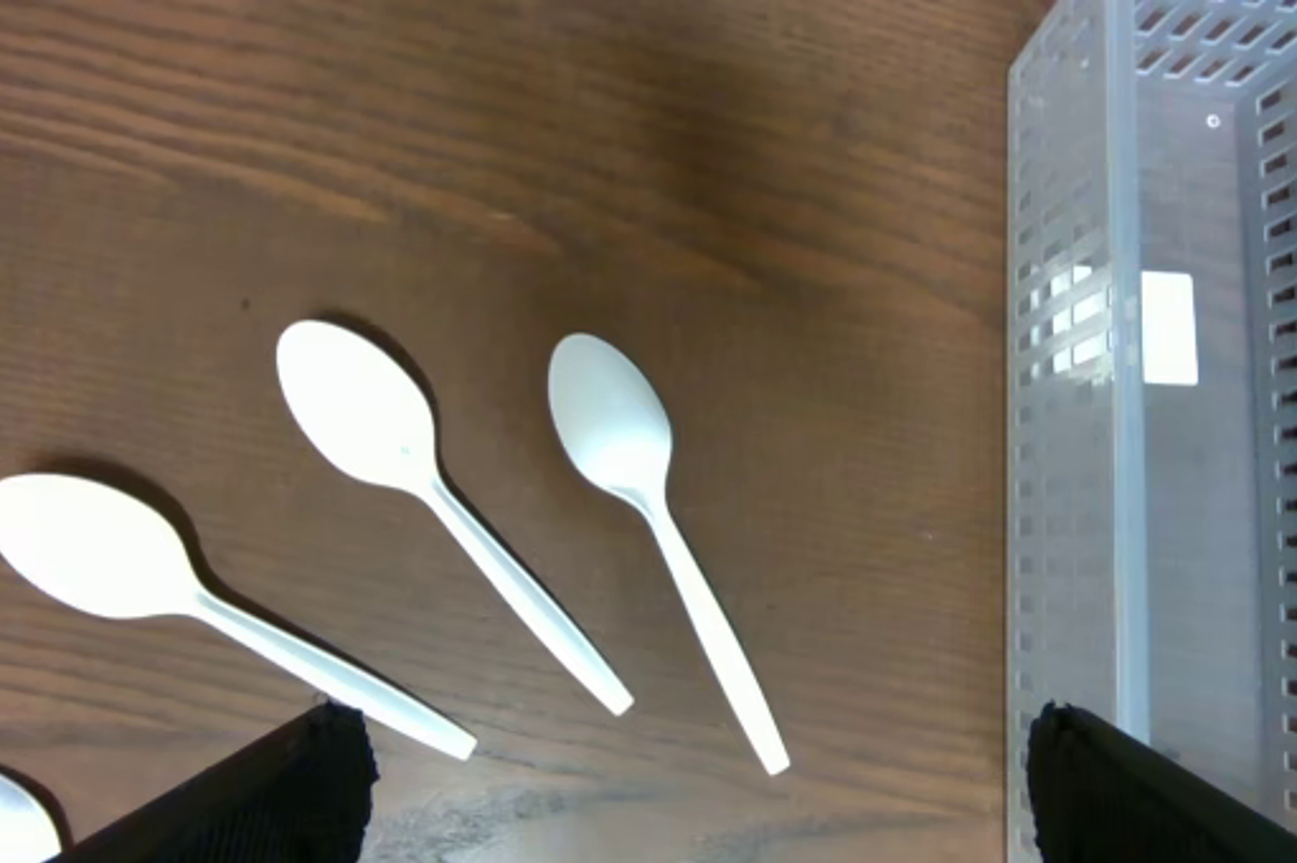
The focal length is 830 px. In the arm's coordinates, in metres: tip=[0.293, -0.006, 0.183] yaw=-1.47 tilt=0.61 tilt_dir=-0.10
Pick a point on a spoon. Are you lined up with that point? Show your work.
Spoon: pixel (85, 541)
Where the gripper would land if lowered straight down: (608, 630)
Offset right in the image ≈ -0.169 m
Offset up in the image ≈ 0.028 m
Image right, in the arm's axes = (cos(yaw), sin(yaw)) = (cos(-1.47), sin(-1.47)) = (0.101, -0.995)
Image up, in the arm's axes = (-sin(yaw), cos(yaw)) = (0.995, 0.101)
Move = offset right × image right + offset up × image up = -0.169 × (0.101, -0.995) + 0.028 × (0.995, 0.101) = (0.011, 0.171) m
Goal = tip + move = (0.293, -0.006) + (0.011, 0.171) = (0.304, 0.165) m
Distance to move = √(0.011² + 0.171²) = 0.171 m
Lined up (within 0.02 m)? 0.171 ≥ 0.02, so no
